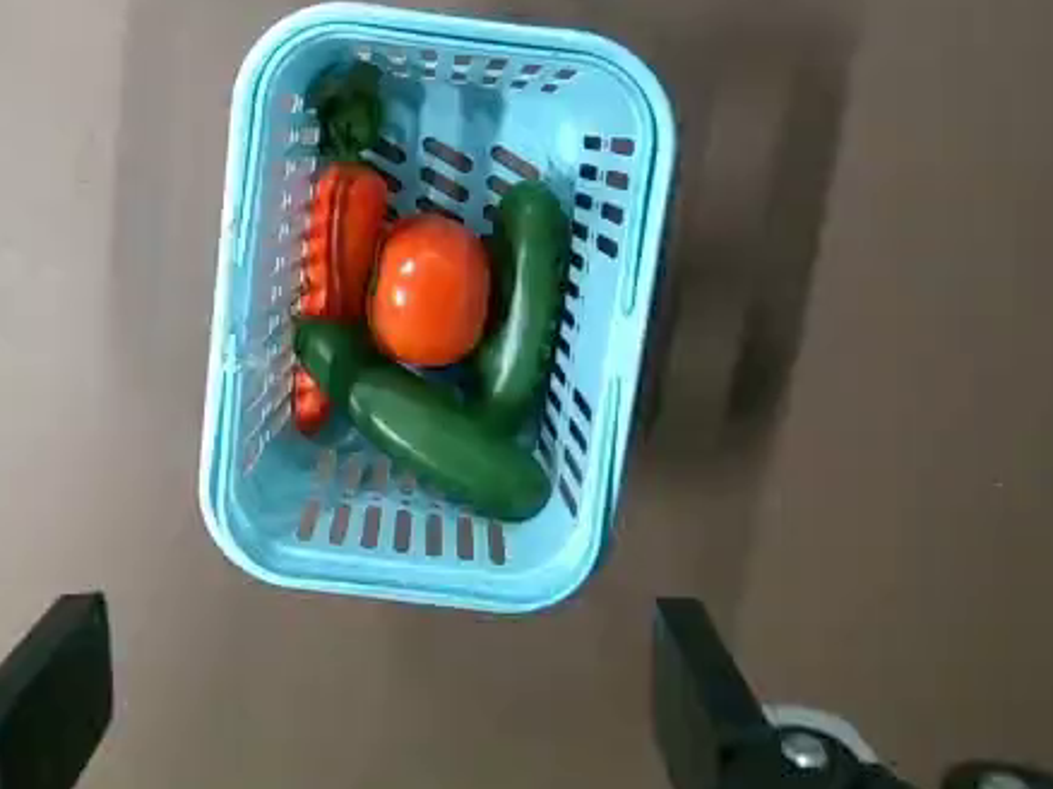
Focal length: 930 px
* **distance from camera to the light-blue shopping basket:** 17 inches
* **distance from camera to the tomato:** 20 inches
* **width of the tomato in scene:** 3 inches
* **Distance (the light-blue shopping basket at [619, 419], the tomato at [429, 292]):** 5 inches
